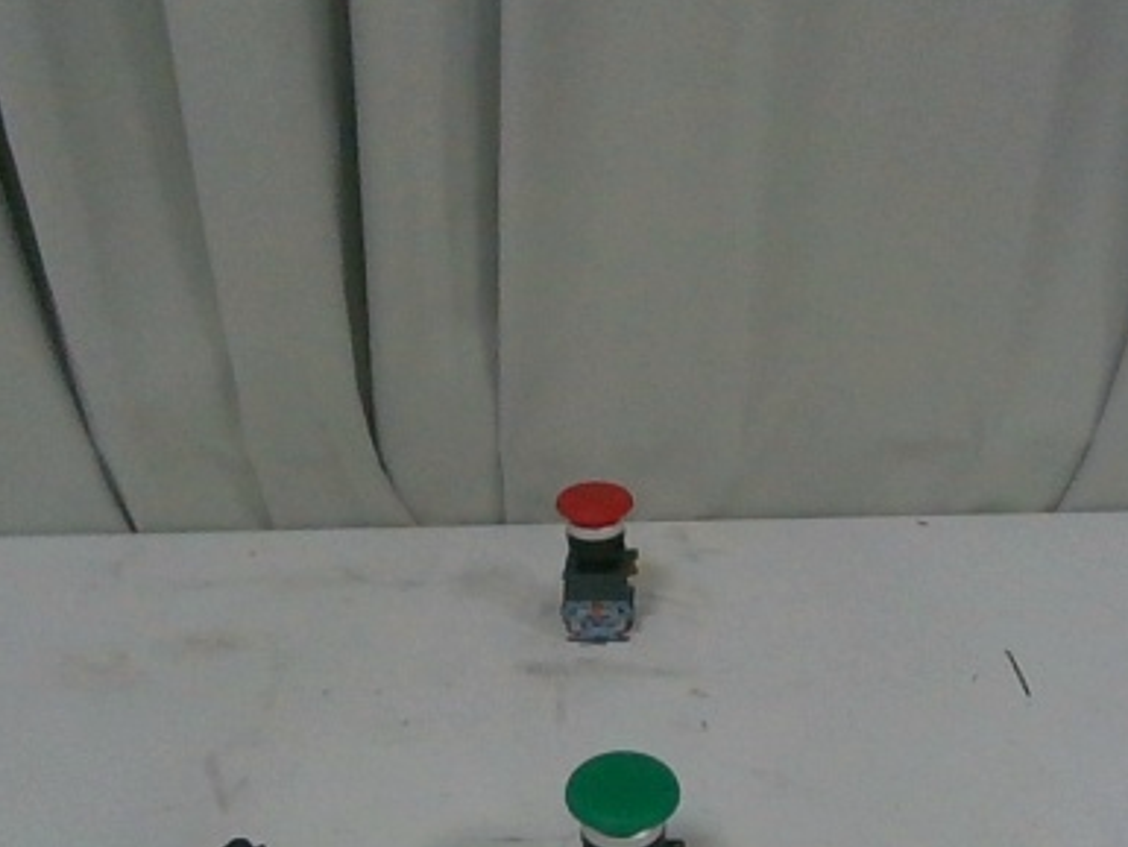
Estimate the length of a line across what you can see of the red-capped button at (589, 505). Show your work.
True size: about 3.6 cm
Opposite edges: (558, 505), (631, 505)
Size in pixels = 631 - 558 = 73 px
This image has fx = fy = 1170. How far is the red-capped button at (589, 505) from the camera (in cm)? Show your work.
Depth = focal length * true size / size in pixels = 1170 * 3.6 / 73 = 57.7 cm
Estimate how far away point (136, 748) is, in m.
0.534
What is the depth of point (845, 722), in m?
0.535
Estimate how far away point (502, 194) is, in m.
0.568
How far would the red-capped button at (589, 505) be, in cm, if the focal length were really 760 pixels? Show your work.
Depth = focal length * true size / size in pixels = 760 * 3.6 / 73 = 37.5 cm
